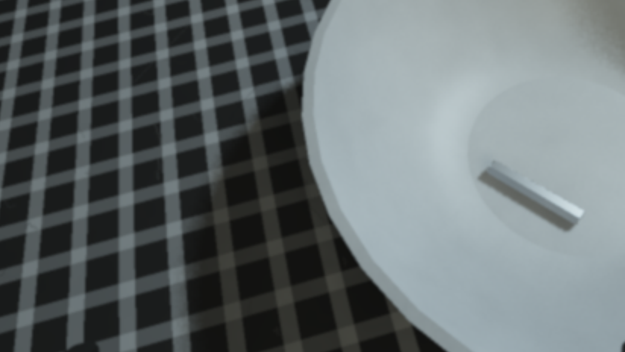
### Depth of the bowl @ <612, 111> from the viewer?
6.4 inches or so.

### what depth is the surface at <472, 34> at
Its depth is about 6.9 inches.

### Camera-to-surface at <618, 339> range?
4.8 inches, roughly.

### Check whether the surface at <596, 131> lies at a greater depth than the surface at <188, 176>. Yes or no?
no

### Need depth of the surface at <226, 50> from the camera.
The depth is 8.3 inches.

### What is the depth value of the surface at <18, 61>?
Looks like 9.0 inches.

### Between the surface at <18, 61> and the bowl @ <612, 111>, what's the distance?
Straight line: 9.7 inches.

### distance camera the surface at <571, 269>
About 5.6 inches.

